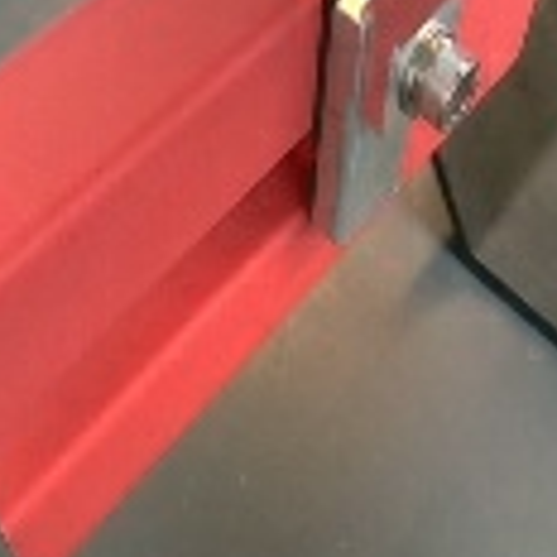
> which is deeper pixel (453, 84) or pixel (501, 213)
pixel (501, 213)
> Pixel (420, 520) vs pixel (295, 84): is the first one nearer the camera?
nope
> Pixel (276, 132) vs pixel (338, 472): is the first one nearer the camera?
yep
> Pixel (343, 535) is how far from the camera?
roughly 23.7 cm
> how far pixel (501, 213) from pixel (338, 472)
roughly 10.1 cm
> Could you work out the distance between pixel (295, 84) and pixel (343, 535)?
roughly 14.1 cm
